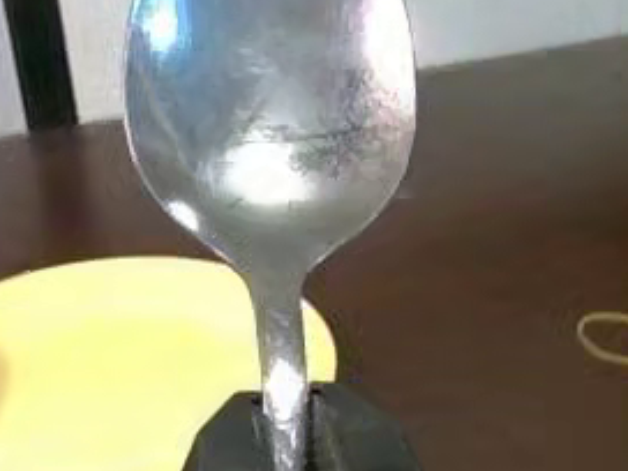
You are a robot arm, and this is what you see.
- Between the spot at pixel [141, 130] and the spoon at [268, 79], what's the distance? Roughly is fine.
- The estimated distance from the spoon at [268, 79] to the spot at pixel [141, 130] is 19 millimetres.
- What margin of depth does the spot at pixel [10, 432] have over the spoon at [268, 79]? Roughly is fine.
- The difference in camera distance, the spot at pixel [10, 432] minus the spoon at [268, 79], is 226 millimetres.
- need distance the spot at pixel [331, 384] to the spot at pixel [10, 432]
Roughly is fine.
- The segment joining the spot at pixel [331, 384] and the spot at pixel [10, 432] has a length of 281 millimetres.
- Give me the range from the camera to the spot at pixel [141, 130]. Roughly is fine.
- The photo places the spot at pixel [141, 130] at a depth of 128 millimetres.
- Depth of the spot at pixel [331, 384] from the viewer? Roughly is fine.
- From the viewpoint of this photo, the spot at pixel [331, 384] is 106 millimetres away.
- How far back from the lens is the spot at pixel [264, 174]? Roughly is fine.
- The camera sees the spot at pixel [264, 174] at a depth of 126 millimetres.
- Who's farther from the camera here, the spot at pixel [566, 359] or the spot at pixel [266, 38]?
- In terms of distance to the camera, between the spot at pixel [566, 359] and the spot at pixel [266, 38] the larger belongs to the spot at pixel [566, 359].
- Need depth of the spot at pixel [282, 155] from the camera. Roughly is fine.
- The distance between the lens and the spot at pixel [282, 155] is 126 millimetres.
